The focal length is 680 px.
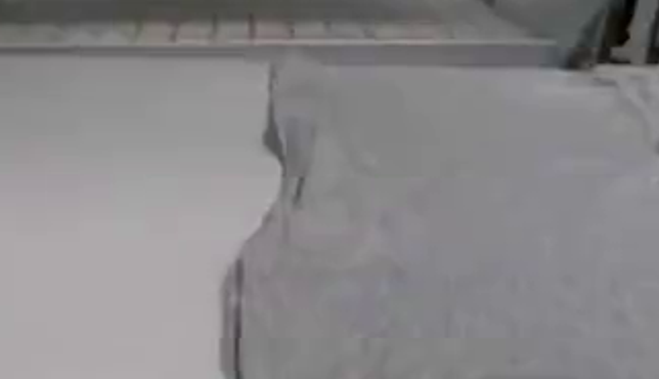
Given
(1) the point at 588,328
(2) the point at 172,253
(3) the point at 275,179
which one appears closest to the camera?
(1) the point at 588,328

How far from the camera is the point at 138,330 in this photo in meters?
0.264

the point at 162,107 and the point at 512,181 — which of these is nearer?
the point at 512,181

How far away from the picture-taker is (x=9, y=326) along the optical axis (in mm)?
258

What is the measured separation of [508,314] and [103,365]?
0.540 ft

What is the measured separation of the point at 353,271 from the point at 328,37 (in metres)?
0.778

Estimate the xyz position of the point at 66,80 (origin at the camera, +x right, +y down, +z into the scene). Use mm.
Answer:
(-226, -93, 569)

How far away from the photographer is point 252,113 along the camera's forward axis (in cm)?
51.4

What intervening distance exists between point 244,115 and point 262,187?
0.127 meters

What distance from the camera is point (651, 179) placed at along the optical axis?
42.9 cm

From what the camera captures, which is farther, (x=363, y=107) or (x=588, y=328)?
(x=363, y=107)

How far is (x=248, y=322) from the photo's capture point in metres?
0.266

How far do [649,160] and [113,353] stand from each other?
360 mm

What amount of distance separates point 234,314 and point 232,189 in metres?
0.125

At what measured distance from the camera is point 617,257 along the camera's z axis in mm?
338

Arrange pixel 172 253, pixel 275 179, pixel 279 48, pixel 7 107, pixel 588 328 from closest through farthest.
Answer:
1. pixel 588 328
2. pixel 172 253
3. pixel 275 179
4. pixel 7 107
5. pixel 279 48

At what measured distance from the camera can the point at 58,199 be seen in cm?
36.5

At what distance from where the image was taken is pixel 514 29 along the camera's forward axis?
111.3 cm

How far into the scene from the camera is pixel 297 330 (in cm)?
26.4

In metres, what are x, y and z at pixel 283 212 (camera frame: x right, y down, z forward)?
(-0.025, 0.012, 0.355)

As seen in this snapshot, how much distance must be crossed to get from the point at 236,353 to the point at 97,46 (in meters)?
0.806

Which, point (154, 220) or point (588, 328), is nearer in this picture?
point (588, 328)

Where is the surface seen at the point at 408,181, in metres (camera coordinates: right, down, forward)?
(0.044, -0.004, 0.407)
